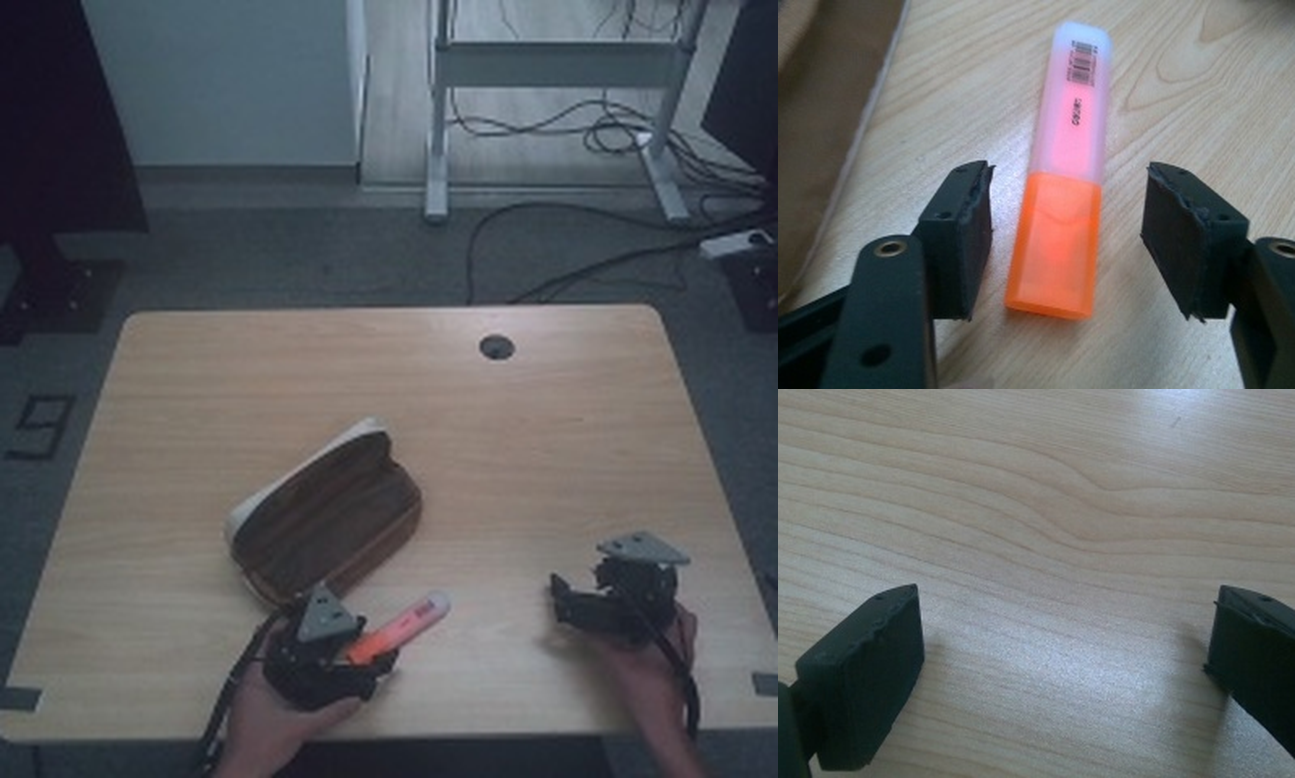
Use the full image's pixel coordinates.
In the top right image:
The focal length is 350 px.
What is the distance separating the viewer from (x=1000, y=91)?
14.5 centimetres

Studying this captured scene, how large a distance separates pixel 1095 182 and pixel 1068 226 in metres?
0.02

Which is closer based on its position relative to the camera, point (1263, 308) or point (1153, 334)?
point (1263, 308)

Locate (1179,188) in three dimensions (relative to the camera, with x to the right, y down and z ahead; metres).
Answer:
(0.035, -0.001, 0.084)

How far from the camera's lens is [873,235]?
0.11 m

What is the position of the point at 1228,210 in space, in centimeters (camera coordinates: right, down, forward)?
(4.1, 0.3, 7.4)

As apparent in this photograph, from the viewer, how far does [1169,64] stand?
0.17 meters

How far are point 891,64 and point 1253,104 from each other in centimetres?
16.4

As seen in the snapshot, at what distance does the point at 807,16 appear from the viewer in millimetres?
99

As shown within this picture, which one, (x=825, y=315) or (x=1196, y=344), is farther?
(x=1196, y=344)

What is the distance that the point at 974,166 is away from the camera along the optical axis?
99mm

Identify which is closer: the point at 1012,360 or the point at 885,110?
the point at 1012,360

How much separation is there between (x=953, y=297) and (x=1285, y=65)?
204mm

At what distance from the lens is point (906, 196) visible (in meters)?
0.12

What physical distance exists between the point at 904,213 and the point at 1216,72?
158mm

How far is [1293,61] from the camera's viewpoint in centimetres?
18.4

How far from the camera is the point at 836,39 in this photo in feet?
0.37

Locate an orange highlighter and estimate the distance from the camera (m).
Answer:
(1068, 170), 0.111 m
